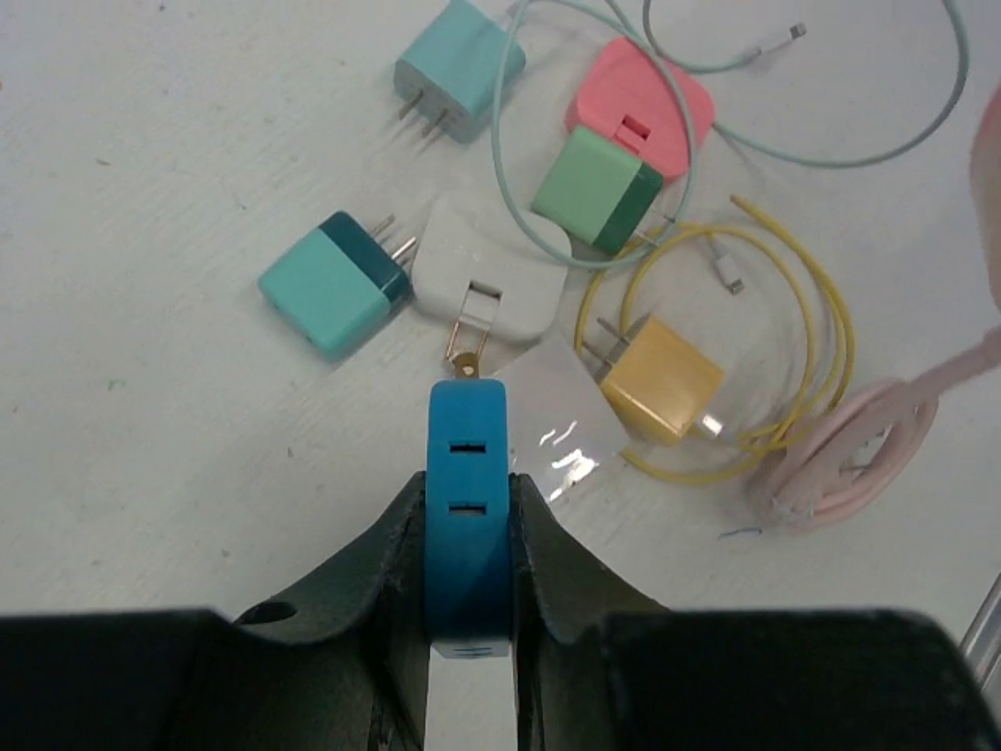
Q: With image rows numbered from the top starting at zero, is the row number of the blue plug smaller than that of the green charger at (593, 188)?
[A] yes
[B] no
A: B
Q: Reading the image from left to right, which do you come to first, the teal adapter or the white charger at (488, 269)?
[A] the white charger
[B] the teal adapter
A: B
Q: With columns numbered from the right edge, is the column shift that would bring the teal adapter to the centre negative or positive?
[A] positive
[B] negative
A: B
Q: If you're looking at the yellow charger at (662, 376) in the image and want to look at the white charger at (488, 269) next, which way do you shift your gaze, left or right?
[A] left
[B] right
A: A
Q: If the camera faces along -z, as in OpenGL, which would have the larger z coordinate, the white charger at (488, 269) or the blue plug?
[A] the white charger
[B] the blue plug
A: B
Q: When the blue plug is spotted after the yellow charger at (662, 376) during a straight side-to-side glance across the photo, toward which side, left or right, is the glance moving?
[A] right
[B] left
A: B
